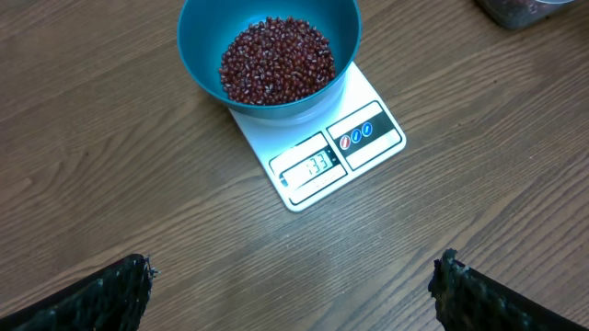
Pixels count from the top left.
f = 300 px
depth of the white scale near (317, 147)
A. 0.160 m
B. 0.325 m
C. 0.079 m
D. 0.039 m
B

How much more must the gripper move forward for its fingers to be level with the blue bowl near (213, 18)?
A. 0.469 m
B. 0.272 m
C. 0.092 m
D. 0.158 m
B

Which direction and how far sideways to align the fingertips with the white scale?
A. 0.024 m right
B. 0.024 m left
A

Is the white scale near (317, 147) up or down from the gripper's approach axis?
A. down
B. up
A

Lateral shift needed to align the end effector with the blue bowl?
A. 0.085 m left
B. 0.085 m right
A

